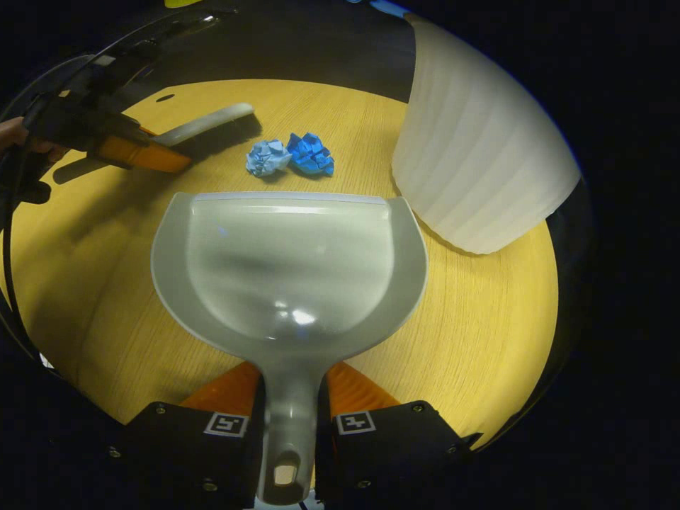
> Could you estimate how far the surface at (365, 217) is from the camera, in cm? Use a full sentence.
Looking through the camera, the surface at (365, 217) is about 19.4 cm away.
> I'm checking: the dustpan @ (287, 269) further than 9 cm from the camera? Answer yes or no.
Yes.
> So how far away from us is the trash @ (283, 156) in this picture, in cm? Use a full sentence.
The distance between the lens and the trash @ (283, 156) is 22.9 cm.
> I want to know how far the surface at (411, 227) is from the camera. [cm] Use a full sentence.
Along the camera's viewing axis, the surface at (411, 227) is 17.9 cm out.
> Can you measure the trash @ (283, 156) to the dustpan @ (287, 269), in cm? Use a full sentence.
From the trash @ (283, 156) to the dustpan @ (287, 269) it is 14.9 cm.
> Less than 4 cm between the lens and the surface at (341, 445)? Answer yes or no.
No.
